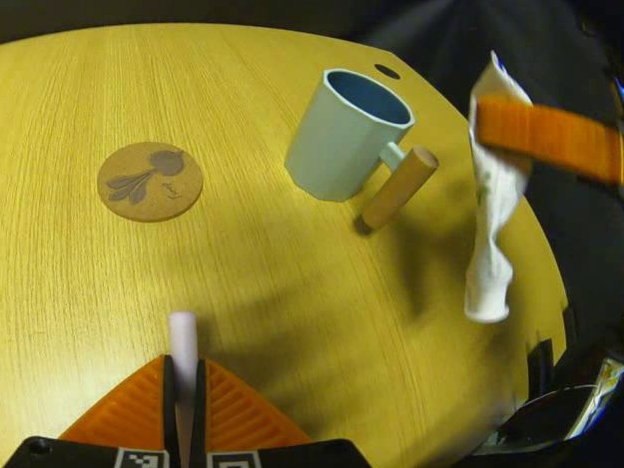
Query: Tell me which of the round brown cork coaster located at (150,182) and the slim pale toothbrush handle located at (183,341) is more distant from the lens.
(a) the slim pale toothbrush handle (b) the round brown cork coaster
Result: b
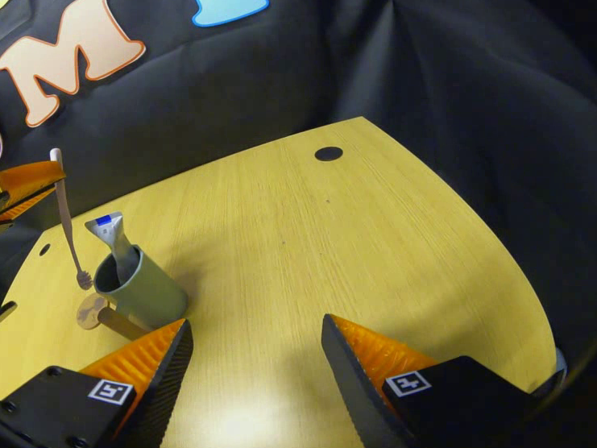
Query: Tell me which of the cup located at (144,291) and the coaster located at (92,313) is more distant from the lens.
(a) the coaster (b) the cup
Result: a
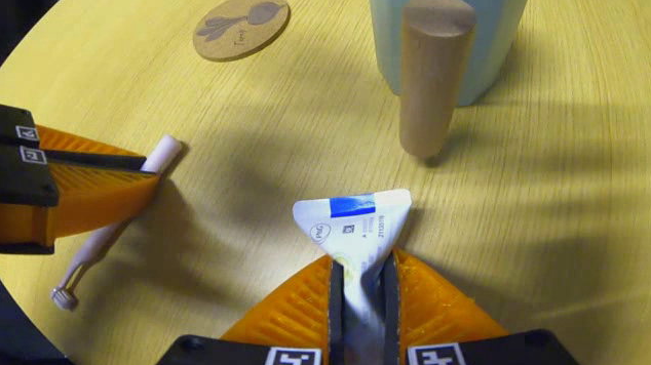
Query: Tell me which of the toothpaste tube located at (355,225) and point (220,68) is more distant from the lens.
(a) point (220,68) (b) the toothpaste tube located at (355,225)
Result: a
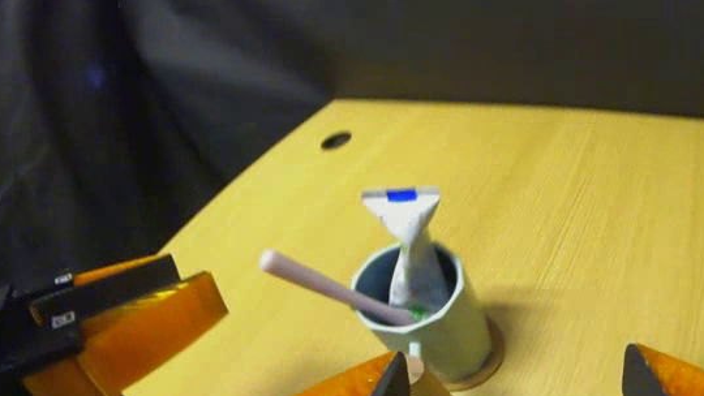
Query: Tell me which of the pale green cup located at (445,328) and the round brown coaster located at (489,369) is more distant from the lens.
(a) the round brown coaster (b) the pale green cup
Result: a
